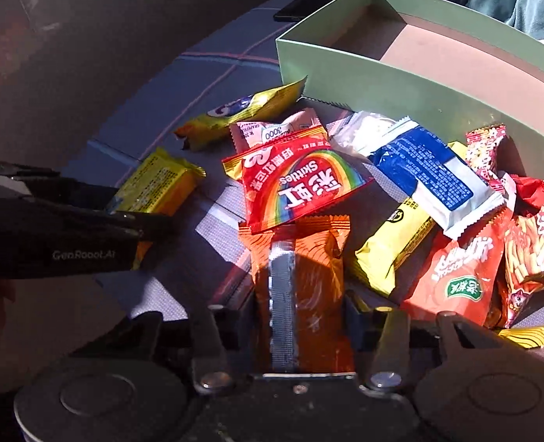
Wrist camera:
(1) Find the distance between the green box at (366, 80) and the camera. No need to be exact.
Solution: Estimated at 20cm.
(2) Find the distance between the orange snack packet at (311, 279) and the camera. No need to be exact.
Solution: Estimated at 13cm.
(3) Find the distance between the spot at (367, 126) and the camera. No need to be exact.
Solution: Estimated at 21cm.
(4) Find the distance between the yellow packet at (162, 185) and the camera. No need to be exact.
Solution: Estimated at 20cm.
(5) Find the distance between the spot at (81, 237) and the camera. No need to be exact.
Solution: Estimated at 11cm.
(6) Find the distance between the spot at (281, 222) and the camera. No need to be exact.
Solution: Estimated at 17cm.
